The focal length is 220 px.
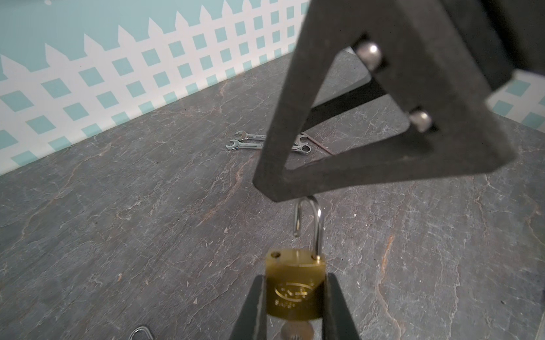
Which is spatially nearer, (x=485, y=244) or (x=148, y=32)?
(x=485, y=244)

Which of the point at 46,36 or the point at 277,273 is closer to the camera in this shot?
the point at 277,273

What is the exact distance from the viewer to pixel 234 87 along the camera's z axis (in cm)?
58.6

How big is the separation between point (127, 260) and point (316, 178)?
0.343m

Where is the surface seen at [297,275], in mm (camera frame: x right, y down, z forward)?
(11, 40, 89)

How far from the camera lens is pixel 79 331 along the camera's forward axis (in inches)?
10.96

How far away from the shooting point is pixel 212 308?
10.79 inches

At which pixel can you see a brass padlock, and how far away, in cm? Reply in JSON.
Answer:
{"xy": [294, 287], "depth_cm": 8.4}

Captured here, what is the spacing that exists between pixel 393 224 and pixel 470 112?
0.308m

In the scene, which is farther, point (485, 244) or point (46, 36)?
point (46, 36)

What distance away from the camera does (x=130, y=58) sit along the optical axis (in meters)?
0.506

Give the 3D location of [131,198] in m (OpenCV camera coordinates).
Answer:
(-0.233, 0.044, 0.390)

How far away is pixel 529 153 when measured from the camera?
1.175 feet

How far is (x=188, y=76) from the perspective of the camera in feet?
1.969

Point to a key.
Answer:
(297, 334)

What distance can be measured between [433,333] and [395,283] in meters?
0.054

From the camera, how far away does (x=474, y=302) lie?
24.0cm

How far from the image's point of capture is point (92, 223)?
0.368 meters

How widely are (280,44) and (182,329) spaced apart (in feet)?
2.377
